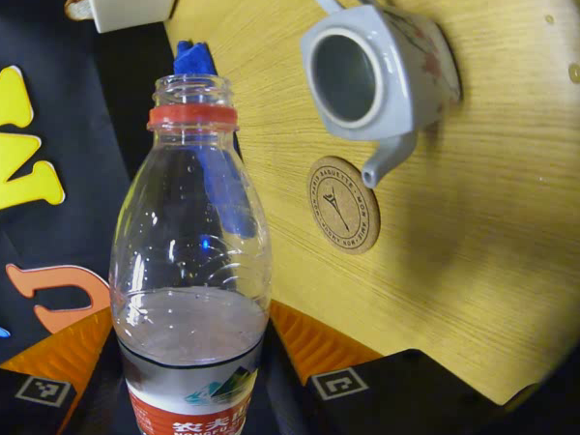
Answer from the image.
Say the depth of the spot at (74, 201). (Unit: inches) about 20.9in
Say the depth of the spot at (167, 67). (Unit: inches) about 21.5in
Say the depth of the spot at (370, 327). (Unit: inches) about 12.7in
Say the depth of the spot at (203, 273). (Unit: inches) about 3.5in
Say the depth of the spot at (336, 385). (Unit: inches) about 3.2in
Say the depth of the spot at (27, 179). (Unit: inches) about 18.1in
